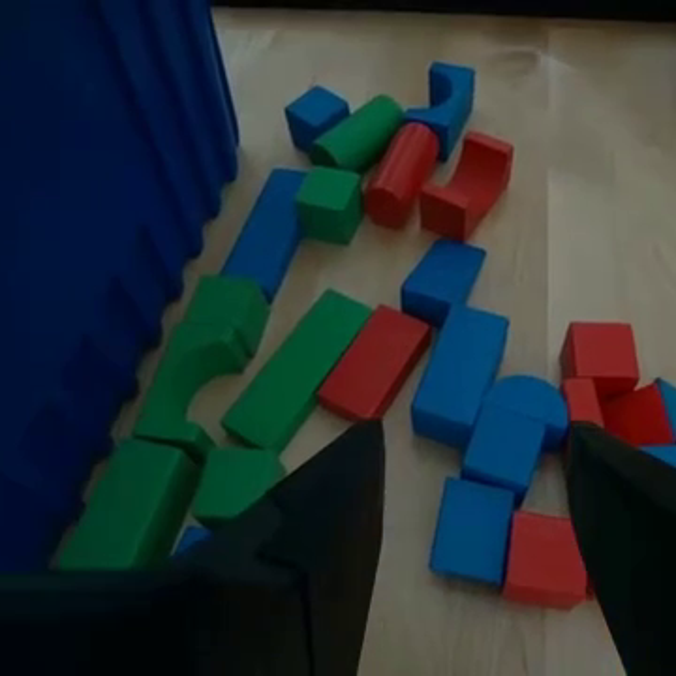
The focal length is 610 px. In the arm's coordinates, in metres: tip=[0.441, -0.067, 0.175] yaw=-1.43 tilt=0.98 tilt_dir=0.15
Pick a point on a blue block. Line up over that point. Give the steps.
Blue block: pixel (468, 553)
Going straight down, the gripper lands at: (455, 638)
Offset right in the picture: about 0.006 m
Offset up in the picture: about 0.026 m
Picture right, in the arm's axes = (cos(yaw), sin(yaw)) = (cos(-1.43), sin(-1.43)) = (0.140, -0.990)
Picture up, in the arm's axes = (-sin(yaw), cos(yaw)) = (0.990, 0.140)
Move = offset right * picture right + offset up * picture up = 0.006 * (0.140, -0.990) + 0.026 * (0.990, 0.140) = (0.027, -0.002) m
Goal = tip + move = (0.441, -0.067) + (0.027, -0.002) = (0.468, -0.069) m
Distance to move = sqrt(0.027^2 + (-0.002)^2) = 0.027 m
Lined up already (within 0.02 m)? 0.027 >= 0.02, so no
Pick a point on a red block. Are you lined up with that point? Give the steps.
Red block: pixel (368, 376)
Going straight down, the gripper lands at: (455, 638)
Offset right in the picture: about -0.039 m
Offset up in the picture: about 0.112 m
Picture right, in the arm's axes = (cos(yaw), sin(yaw)) = (cos(-1.43), sin(-1.43)) = (0.140, -0.990)
Picture up, in the arm's axes = (-sin(yaw), cos(yaw)) = (0.990, 0.140)
Move = offset right * picture right + offset up * picture up = -0.039 * (0.140, -0.990) + 0.112 * (0.990, 0.140) = (0.105, 0.054) m
Goal = tip + move = (0.441, -0.067) + (0.105, 0.054) = (0.546, -0.013) m
Distance to move = sqrt(0.105^2 + 0.054^2) = 0.118 m
Lined up (within 0.02 m)? 0.118 >= 0.02, so no
